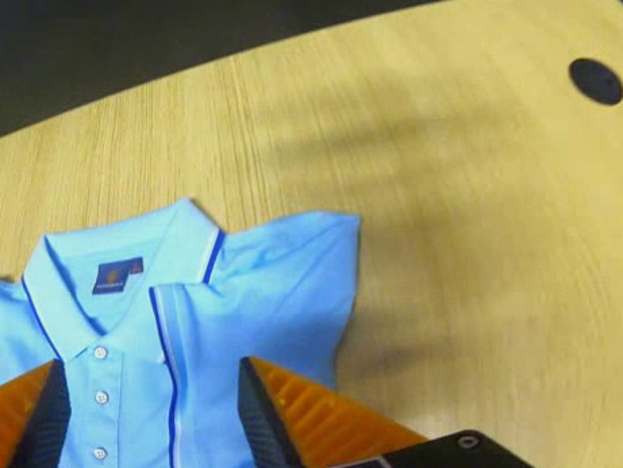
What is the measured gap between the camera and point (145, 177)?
0.312m

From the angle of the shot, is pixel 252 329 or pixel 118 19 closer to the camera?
pixel 252 329

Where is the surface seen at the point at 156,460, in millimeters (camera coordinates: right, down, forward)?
(-73, 150, 209)

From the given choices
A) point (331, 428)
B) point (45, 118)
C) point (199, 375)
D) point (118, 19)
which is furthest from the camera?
point (45, 118)

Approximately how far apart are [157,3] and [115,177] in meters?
0.161

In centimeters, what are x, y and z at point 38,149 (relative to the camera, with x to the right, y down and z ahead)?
(-25.8, -9.1, 34.9)

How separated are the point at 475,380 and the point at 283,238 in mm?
152

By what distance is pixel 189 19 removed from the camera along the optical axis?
29.2 cm

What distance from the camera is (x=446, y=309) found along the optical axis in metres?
0.236

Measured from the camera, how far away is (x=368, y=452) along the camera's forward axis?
0.317 feet

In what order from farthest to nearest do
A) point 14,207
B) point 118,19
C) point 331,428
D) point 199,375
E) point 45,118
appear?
point 45,118, point 14,207, point 118,19, point 199,375, point 331,428

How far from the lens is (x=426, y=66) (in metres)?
0.310

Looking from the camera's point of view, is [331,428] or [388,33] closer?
[331,428]

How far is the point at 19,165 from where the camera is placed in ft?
1.130

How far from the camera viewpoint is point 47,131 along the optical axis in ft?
1.172

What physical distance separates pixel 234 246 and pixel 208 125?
0.120 m

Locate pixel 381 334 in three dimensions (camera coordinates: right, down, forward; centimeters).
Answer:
(4.2, 6.2, 23.6)

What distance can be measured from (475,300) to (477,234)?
0.143ft

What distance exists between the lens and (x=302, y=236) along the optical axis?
26.8 centimetres

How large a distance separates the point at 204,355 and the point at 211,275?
0.056 metres

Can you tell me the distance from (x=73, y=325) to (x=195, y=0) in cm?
28.2

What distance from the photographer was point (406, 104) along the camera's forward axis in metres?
0.299

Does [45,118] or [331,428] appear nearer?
[331,428]
